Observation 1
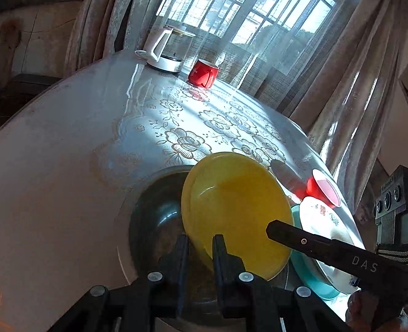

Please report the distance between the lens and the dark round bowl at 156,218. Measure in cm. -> It's roughly 18.0 centimeters from the lens.
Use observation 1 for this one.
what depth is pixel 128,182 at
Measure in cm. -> Somewhere near 22.6 centimeters.
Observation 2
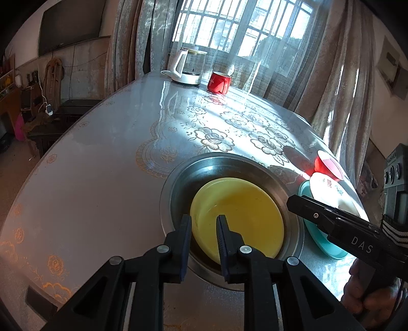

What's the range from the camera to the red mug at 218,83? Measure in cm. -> Its depth is about 54.4 centimeters.
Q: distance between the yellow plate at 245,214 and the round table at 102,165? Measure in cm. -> Straight line: 23.2 centimeters.
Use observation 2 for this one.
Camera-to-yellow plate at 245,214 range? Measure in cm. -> The yellow plate at 245,214 sits about 20.5 centimeters away.
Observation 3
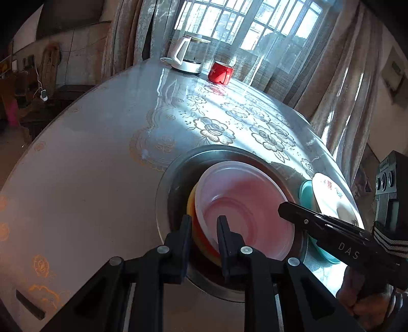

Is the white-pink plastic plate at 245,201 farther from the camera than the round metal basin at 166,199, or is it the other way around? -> I'd go with the white-pink plastic plate.
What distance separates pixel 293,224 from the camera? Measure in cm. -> Pixel 293,224 sits about 14.5 centimeters away.
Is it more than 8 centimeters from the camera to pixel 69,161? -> yes
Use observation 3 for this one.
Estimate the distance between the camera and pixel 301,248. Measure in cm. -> About 13.7 centimeters.
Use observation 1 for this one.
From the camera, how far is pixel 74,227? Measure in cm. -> 15.3 centimeters from the camera.
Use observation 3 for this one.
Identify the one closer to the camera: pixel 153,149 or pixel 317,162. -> Pixel 153,149 is in front.
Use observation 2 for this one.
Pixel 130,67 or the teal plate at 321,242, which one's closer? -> The teal plate at 321,242 is the nearer one.
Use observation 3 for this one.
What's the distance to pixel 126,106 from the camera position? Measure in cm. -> Maybe 28.1 centimeters.
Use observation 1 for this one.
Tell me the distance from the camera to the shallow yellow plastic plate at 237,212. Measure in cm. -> The depth is 18.1 centimeters.
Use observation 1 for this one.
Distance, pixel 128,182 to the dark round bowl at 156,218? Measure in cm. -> It's about 7.4 centimeters.
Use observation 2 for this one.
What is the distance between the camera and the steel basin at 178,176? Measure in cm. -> Close to 17.4 centimeters.
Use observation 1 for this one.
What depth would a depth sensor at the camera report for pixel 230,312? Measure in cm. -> Maybe 5.8 centimeters.
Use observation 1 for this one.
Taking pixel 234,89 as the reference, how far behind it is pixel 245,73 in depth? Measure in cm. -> By about 20.4 centimeters.
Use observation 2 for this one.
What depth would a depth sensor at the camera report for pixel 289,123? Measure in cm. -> Roughly 61.3 centimeters.
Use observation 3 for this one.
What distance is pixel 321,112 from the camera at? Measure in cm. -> 78.8 centimeters or so.
